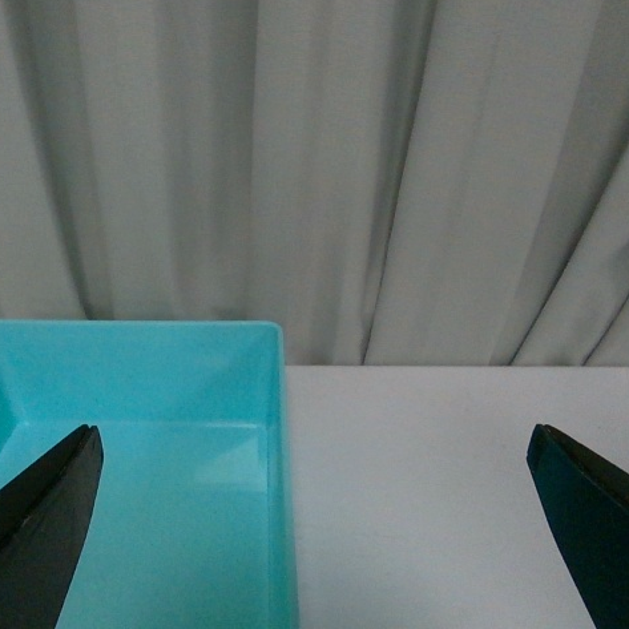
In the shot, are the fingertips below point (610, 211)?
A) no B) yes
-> B) yes
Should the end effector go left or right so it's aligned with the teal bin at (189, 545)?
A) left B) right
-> A) left
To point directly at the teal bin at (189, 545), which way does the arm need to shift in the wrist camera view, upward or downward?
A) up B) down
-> B) down
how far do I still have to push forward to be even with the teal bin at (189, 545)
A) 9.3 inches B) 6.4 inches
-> B) 6.4 inches
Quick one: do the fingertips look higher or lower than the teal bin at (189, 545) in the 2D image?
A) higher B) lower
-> A) higher
